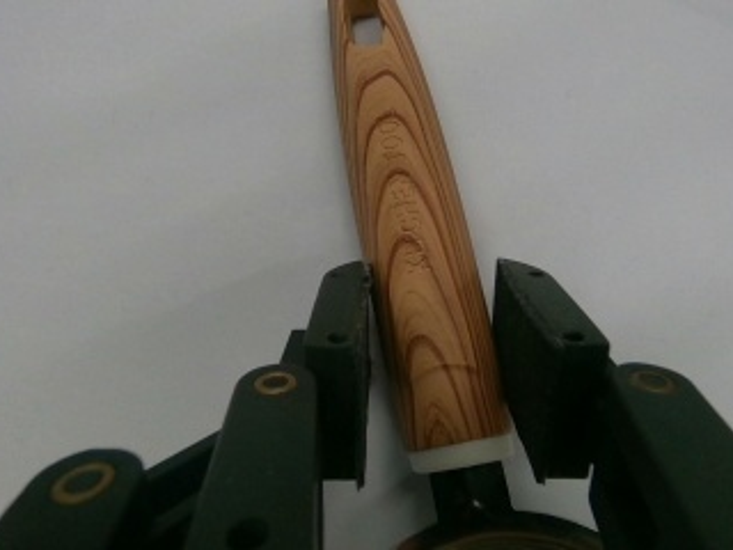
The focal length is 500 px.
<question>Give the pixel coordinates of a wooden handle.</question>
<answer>415,244</answer>
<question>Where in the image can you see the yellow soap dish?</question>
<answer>not in this picture</answer>
